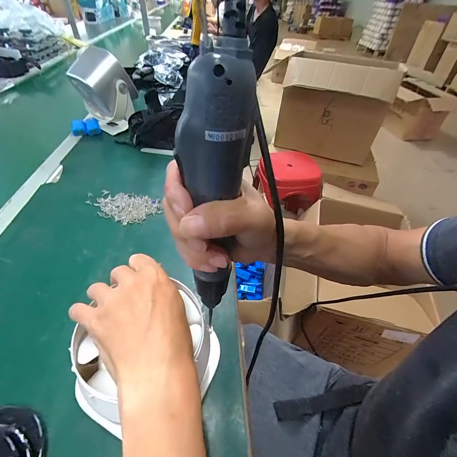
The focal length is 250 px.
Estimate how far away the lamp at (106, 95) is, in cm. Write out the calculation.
Edge pixels: (88, 45), (121, 132)
True size ≈ 26.3 cm
Apparent size = √((121 − 88)² + (132 − 45)²) = 93 px
Depth = focal length × true size ÷ apparent size = 250 × 26.3 ÷ 93 = 70.7 cm
